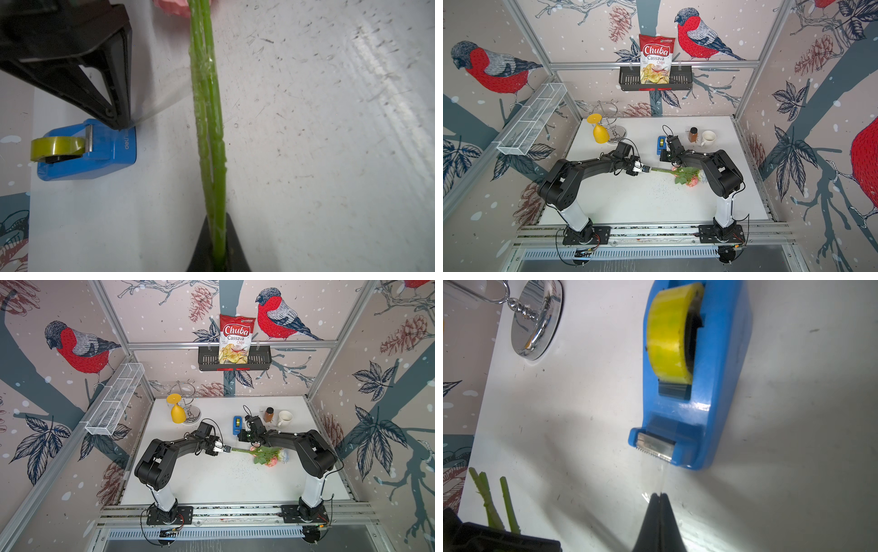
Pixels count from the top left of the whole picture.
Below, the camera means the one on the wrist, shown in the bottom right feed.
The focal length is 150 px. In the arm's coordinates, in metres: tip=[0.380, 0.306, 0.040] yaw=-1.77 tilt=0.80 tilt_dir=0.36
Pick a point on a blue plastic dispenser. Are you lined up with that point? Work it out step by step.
Blue plastic dispenser: pixel (713, 397)
Spot straight below the gripper: (677, 489)
Gap right in the image ≈ 0.037 m
Gap up in the image ≈ 0.055 m
Image right, in the arm's axes = (cos(yaw), sin(yaw)) = (cos(-1.77), sin(-1.77)) = (-0.198, -0.980)
Image up, in the arm's axes = (-sin(yaw), cos(yaw)) = (0.980, -0.198)
Move = gap right * image right + gap up * image up = 0.037 * (-0.198, -0.980) + 0.055 * (0.980, -0.198) = (0.047, -0.047) m
New position = tip + move = (0.380, 0.306) + (0.047, -0.047) = (0.427, 0.259) m
Length of the move = sqrt(0.047^2 + (-0.047)^2) = 0.066 m
Lined up (within 0.02 m)? 0.066 >= 0.02, so no
